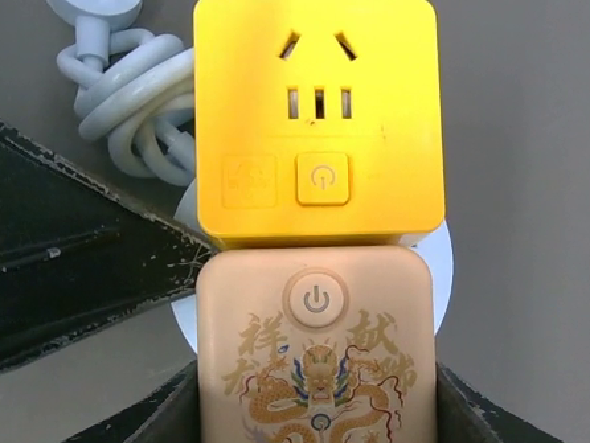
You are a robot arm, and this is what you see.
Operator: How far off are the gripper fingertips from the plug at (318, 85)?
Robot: Roughly 7.6 cm
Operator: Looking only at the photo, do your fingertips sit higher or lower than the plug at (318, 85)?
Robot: Lower
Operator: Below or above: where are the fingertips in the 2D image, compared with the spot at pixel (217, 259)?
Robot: Below
